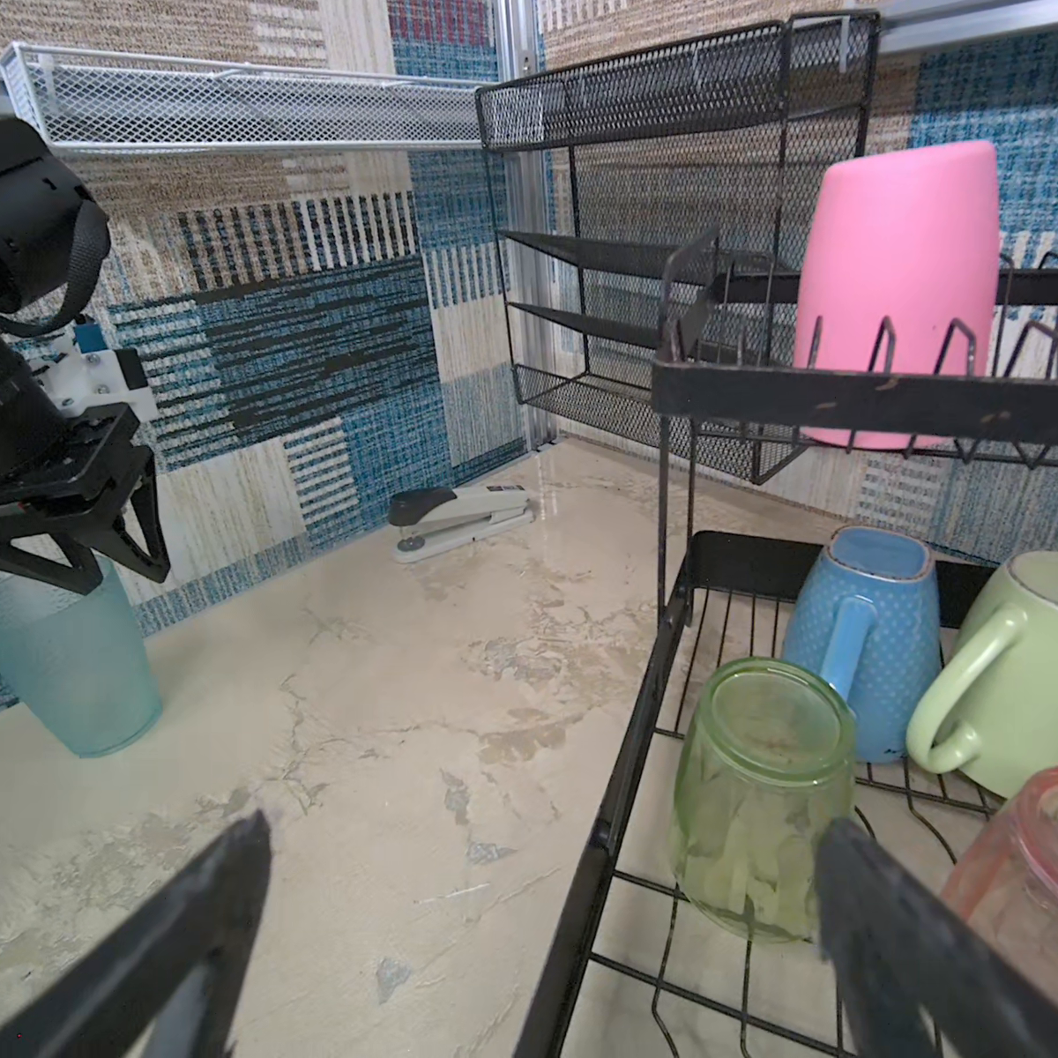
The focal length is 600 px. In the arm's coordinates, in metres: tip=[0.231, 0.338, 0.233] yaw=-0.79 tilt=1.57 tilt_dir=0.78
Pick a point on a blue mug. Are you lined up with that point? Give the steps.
Blue mug: at (867, 611)
Going straight down, the gripper lands: below the image
Offset right in the image ≈ 0.153 m
Offset up in the image ≈ 0.190 m
Image right, in the arm's axes = (cos(yaw), sin(yaw)) = (cos(-0.79), sin(-0.79)) = (0.704, -0.710)
Image up, in the arm's axes = (-sin(yaw), cos(yaw)) = (0.710, 0.704)
Move = offset right × image right + offset up × image up = 0.153 × (0.704, -0.710) + 0.190 × (0.710, 0.704) = (0.243, 0.025) m
Goal = tip + move = (0.231, 0.338) + (0.243, 0.025) = (0.474, 0.363) m
Length of the move = √(0.243² + 0.025²) = 0.244 m
Lined up (within 0.02 m)? 0.244 ≥ 0.02, so no
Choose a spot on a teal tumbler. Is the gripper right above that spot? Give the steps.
Teal tumbler: at (62, 641)
Going straight down, the gripper lands: below the image
Offset right in the image ≈ -0.310 m
Offset up in the image ≈ 0.233 m
Image right, in the arm's axes = (cos(yaw), sin(yaw)) = (cos(-0.79), sin(-0.79)) = (0.704, -0.710)
Image up, in the arm's axes = (-sin(yaw), cos(yaw)) = (0.710, 0.704)
Move = offset right × image right + offset up × image up = -0.310 × (0.704, -0.710) + 0.233 × (0.710, 0.704) = (-0.053, 0.384) m
Goal = tip + move = (0.231, 0.338) + (-0.053, 0.384) = (0.178, 0.722) m
Length of the move = √((-0.053)² + 0.384²) = 0.388 m
Lined up (within 0.02 m)? 0.388 ≥ 0.02, so no
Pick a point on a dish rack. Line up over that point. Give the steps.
Dish rack: at (1025, 416)
Going straight down, the gripper lands: below the image
Offset right in the image ≈ 0.143 m
Offset up in the image ≈ 0.110 m
Image right, in the arm's axes = (cos(yaw), sin(yaw)) = (cos(-0.79), sin(-0.79)) = (0.704, -0.710)
Image up, in the arm's axes = (-sin(yaw), cos(yaw)) = (0.710, 0.704)
Move = offset right × image right + offset up × image up = 0.143 × (0.704, -0.710) + 0.110 × (0.710, 0.704) = (0.179, -0.024) m
Goal = tip + move = (0.231, 0.338) + (0.179, -0.024) = (0.410, 0.314) m
Length of the move = √(0.179² + (-0.024)²) = 0.181 m
Lined up before moving (within 0.02 m)? 0.181 ≥ 0.02, so no
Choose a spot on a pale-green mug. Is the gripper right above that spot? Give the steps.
Pale-green mug: at (1038, 699)
Going straight down, the gripper lands: below the image
Offset right in the image ≈ 0.226 m
Offset up in the image ≈ 0.161 m
Image right, in the arm's axes = (cos(yaw), sin(yaw)) = (cos(-0.79), sin(-0.79)) = (0.704, -0.710)
Image up, in the arm's axes = (-sin(yaw), cos(yaw)) = (0.710, 0.704)
Move = offset right × image right + offset up × image up = 0.226 × (0.704, -0.710) + 0.161 × (0.710, 0.704) = (0.273, -0.047) m
Goal = tip + move = (0.231, 0.338) + (0.273, -0.047) = (0.504, 0.291) m
Length of the move = √(0.273² + (-0.047)²) = 0.277 m
Lined up (within 0.02 m)? 0.277 ≥ 0.02, so no
